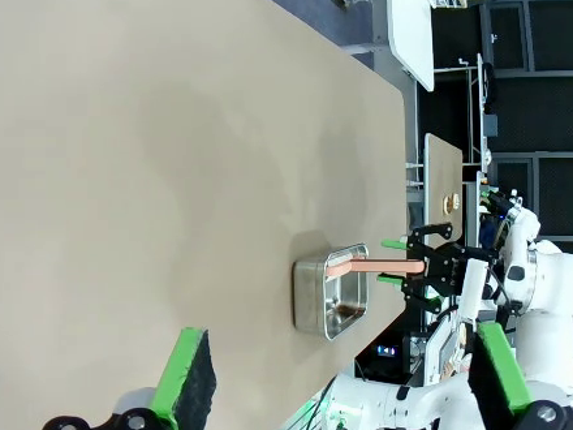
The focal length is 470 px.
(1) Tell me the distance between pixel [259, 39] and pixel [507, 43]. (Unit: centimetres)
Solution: about 454.5 centimetres
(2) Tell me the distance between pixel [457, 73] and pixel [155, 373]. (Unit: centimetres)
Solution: about 471.2 centimetres
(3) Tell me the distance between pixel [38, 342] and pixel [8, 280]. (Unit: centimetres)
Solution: about 5.3 centimetres
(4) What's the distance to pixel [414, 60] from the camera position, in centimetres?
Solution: about 139.4 centimetres
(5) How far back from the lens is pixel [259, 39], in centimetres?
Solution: about 57.5 centimetres
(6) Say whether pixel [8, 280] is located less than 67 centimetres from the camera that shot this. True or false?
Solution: true
